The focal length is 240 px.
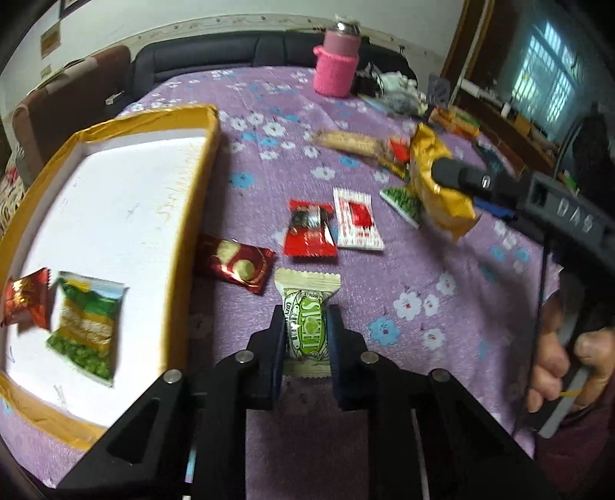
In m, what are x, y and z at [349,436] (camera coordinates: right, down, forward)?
(0.026, 0.108, 0.107)

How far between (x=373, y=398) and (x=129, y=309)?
15.3cm

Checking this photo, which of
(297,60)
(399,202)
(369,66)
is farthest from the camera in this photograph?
(297,60)

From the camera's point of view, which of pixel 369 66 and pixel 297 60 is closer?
pixel 369 66

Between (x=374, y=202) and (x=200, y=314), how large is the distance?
187 millimetres

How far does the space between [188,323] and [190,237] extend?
2.15 inches

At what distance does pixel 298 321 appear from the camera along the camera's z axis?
109mm

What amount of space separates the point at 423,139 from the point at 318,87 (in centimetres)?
37.7

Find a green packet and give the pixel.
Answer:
[87, 327]

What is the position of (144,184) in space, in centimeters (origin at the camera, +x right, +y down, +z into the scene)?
(-16.0, -6.9, 18.9)

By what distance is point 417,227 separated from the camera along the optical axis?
8.50 inches

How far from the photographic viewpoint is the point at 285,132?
27.7cm

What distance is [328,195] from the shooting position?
22.2 cm

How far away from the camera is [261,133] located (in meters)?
0.271

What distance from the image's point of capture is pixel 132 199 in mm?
176

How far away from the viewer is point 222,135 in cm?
25.6

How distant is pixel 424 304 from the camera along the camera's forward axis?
0.554 feet

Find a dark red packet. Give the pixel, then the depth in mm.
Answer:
(234, 264), 153 mm

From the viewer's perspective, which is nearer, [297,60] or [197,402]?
[197,402]

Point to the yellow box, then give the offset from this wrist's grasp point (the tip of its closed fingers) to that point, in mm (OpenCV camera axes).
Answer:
(200, 184), offset (-75, -84, 23)
